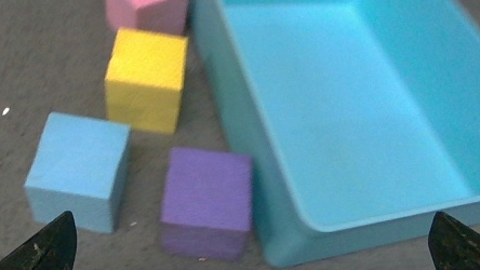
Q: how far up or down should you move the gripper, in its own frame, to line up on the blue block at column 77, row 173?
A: Down: 9.7 centimetres.
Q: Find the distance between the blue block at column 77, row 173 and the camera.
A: About 28.1 centimetres.
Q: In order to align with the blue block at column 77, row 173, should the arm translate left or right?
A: Left.
